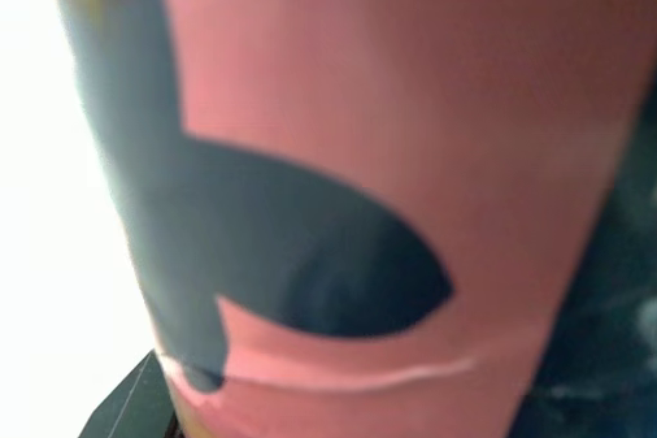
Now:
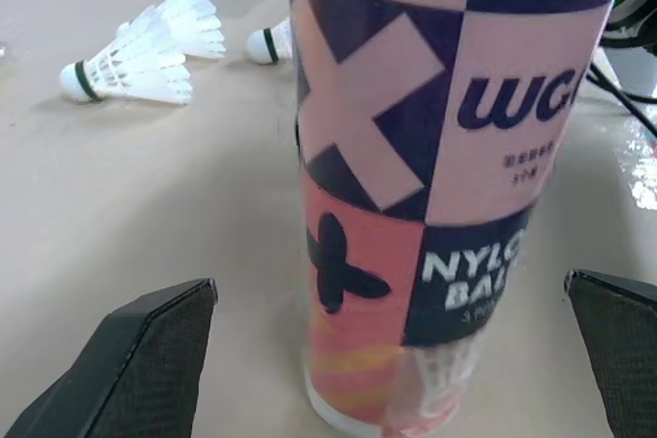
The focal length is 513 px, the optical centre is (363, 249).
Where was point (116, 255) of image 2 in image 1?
out of view
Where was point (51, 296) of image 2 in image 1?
out of view
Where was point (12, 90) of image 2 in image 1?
out of view
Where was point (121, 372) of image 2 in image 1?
on the gripper
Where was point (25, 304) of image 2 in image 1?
out of view
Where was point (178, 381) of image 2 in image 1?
on the gripper
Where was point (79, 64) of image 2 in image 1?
out of view
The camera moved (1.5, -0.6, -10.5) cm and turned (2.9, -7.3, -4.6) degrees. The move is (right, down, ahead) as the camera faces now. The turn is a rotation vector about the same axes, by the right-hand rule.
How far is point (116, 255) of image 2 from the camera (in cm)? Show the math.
In image 1: out of view, so can't triangulate
Depth: about 22.5 cm
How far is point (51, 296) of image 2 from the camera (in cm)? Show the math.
In image 1: out of view, so can't triangulate
Depth: about 20.5 cm
